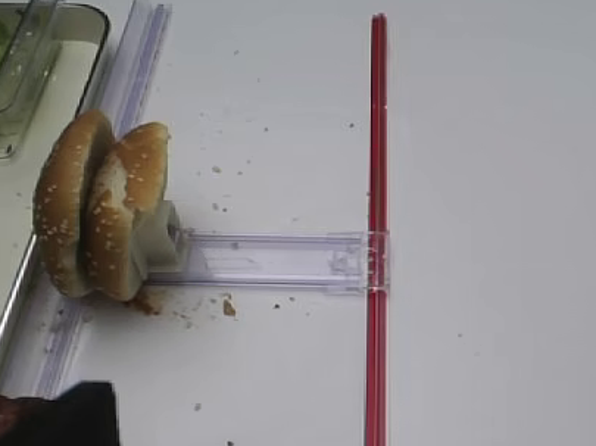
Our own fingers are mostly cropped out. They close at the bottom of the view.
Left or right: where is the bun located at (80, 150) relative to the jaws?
Pretty sure it's left.
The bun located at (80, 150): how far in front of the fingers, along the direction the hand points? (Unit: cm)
Approximately 22.4 cm.
